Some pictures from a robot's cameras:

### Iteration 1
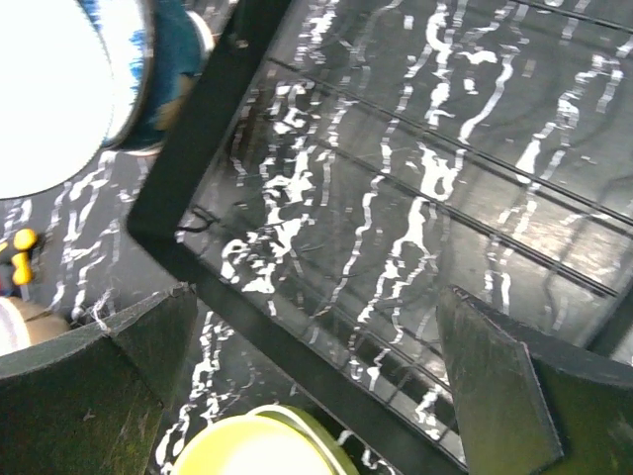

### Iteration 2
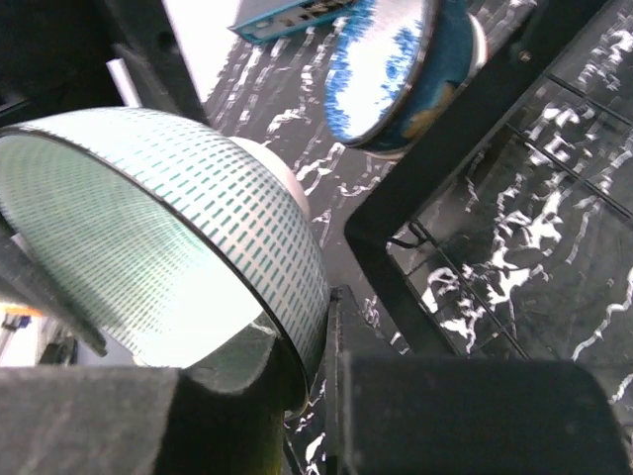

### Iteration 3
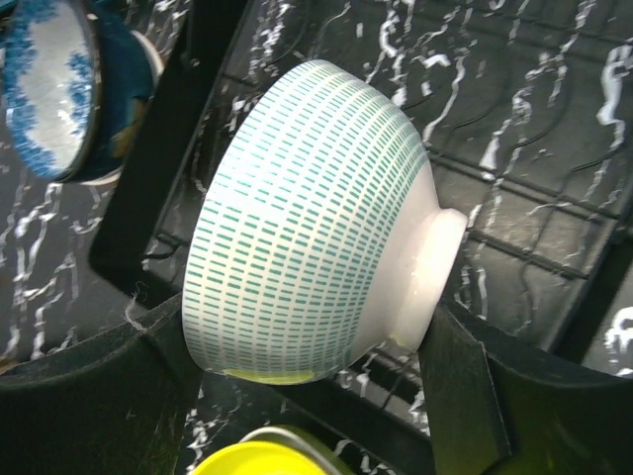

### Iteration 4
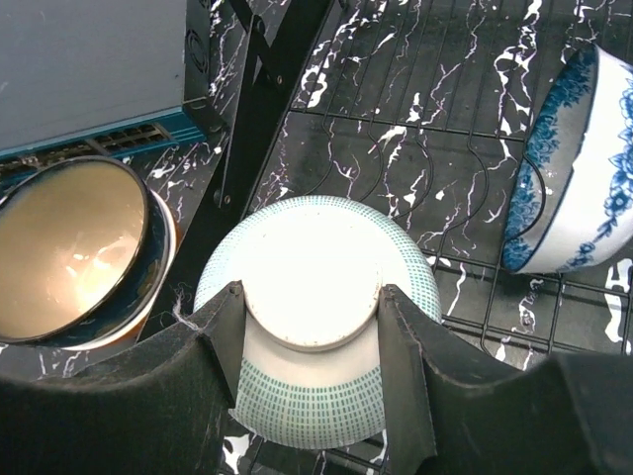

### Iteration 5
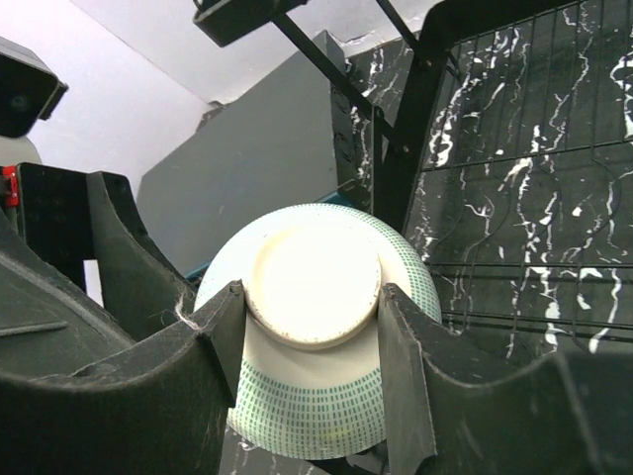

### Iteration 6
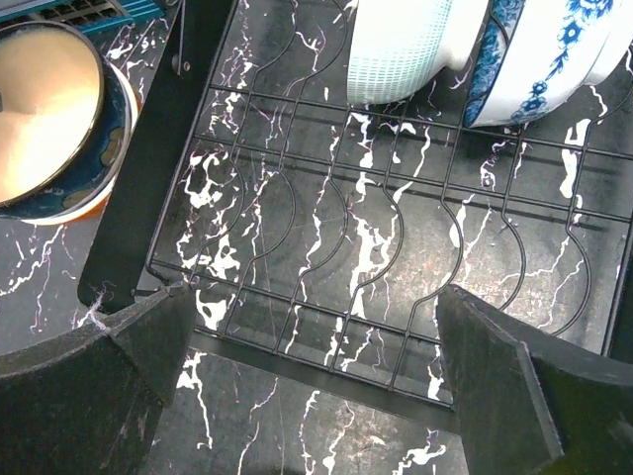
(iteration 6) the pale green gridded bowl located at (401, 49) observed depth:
20.7 cm
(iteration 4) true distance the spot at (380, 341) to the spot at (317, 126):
25.3 cm
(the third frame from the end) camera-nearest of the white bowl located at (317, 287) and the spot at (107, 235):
the white bowl located at (317, 287)
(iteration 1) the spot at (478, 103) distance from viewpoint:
27.4 cm
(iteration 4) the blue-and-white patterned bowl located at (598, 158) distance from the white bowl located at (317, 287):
12.2 cm
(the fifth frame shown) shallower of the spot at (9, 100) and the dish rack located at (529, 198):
the spot at (9, 100)
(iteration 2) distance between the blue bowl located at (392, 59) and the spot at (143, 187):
29.0 cm
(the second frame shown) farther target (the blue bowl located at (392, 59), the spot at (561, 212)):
the blue bowl located at (392, 59)
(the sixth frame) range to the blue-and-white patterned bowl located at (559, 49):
17.5 cm
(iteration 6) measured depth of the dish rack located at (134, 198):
26.5 cm
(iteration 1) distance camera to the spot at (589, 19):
24.8 cm
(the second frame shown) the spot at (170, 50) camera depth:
16.5 cm
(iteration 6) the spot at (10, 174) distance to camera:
26.9 cm
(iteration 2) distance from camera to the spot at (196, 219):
8.9 cm
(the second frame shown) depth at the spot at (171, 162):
9.7 cm
